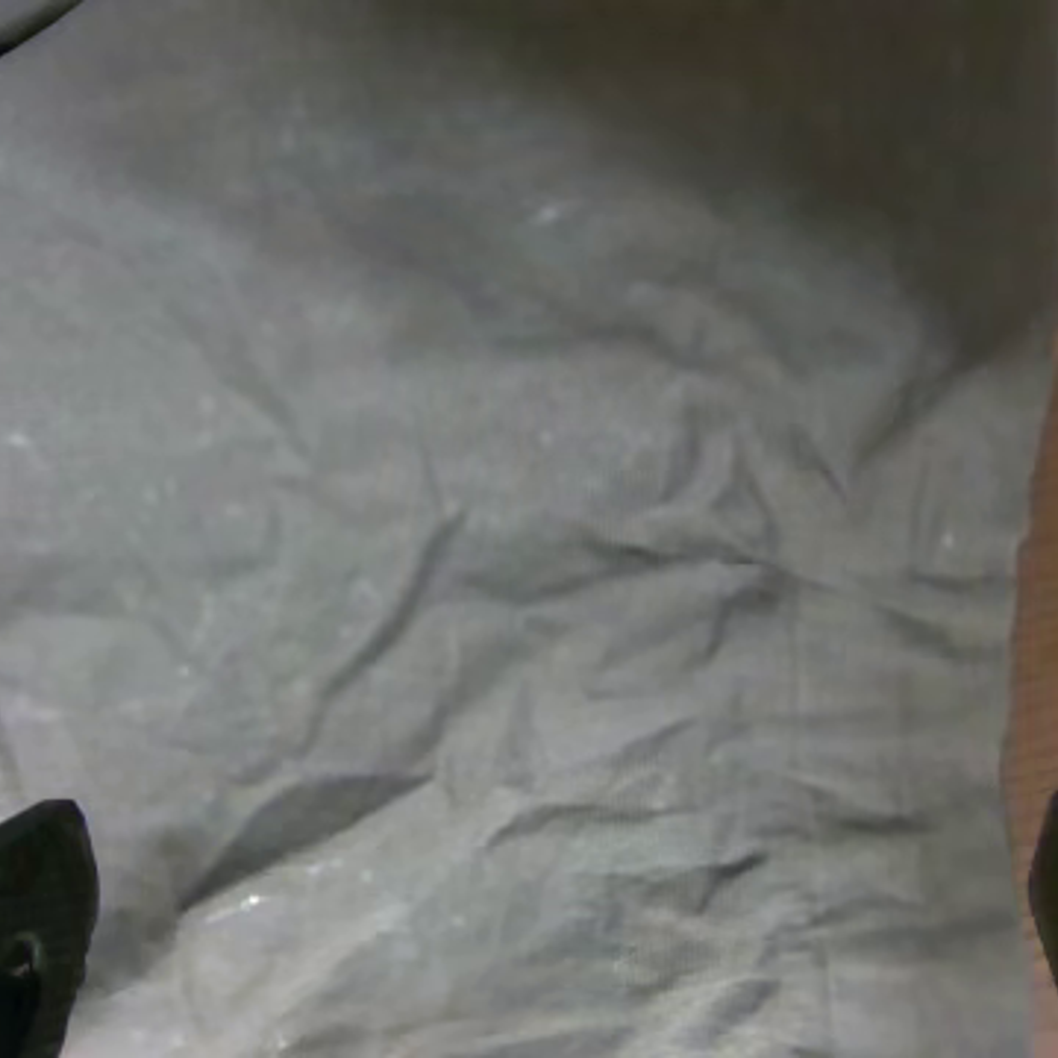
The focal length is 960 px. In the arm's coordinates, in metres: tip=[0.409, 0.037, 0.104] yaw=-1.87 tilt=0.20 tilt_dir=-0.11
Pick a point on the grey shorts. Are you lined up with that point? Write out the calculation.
Grey shorts: pixel (448, 530)
Going straight down, the gripper lands at: (578, 561)
Gap right in the image ≈ -0.028 m
Gap up in the image ≈ 0.007 m
Image right, in the arm's axes = (cos(yaw), sin(yaw)) = (cos(-1.87), sin(-1.87)) = (-0.295, -0.956)
Image up, in the arm's axes = (-sin(yaw), cos(yaw)) = (0.956, -0.295)
Move = gap right · image right + gap up · image up = -0.028 · (-0.295, -0.956) + 0.007 · (0.956, -0.295) = (0.015, 0.025) m
Goal = tip + move = (0.409, 0.037) + (0.015, 0.025) = (0.424, 0.062) m
Length of the move = √(0.015² + 0.025²) = 0.029 m
Lined up (within 0.02 m)? 0.029 ≥ 0.02, so no
